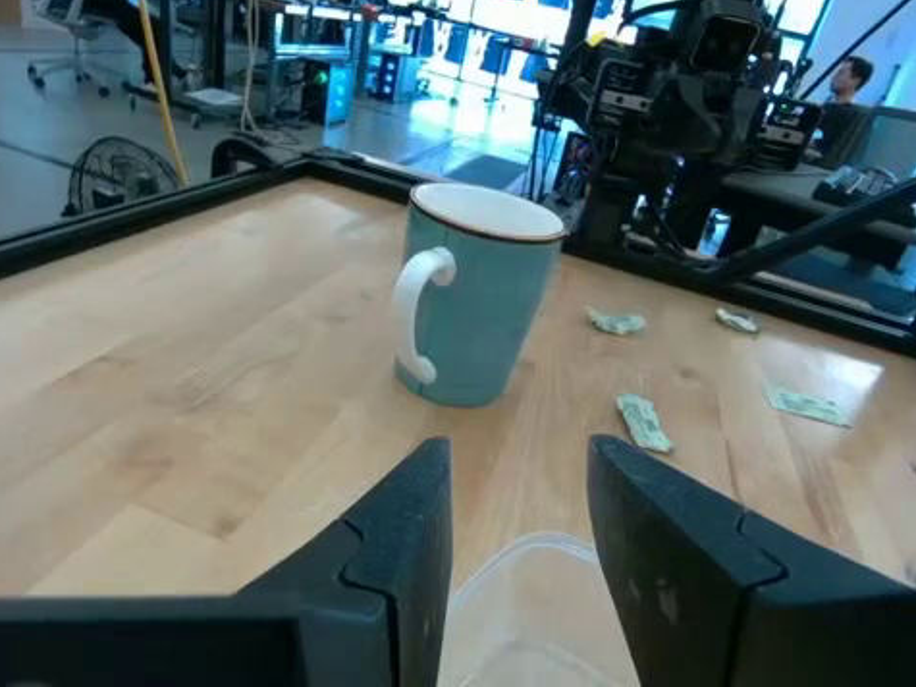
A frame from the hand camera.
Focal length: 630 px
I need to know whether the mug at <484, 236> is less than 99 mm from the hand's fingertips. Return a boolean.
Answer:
False
